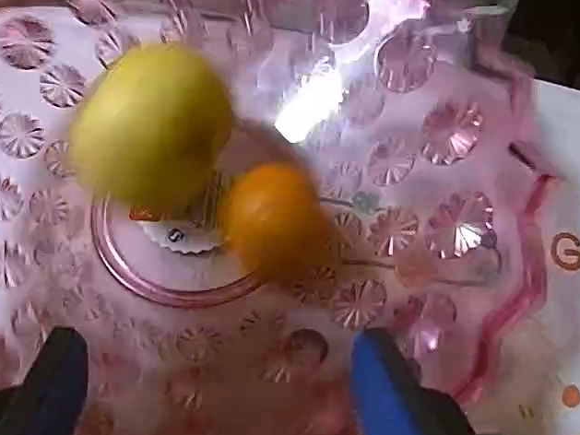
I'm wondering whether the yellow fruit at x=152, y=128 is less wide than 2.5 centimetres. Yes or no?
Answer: no
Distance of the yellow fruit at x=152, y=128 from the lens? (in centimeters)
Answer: 20.4
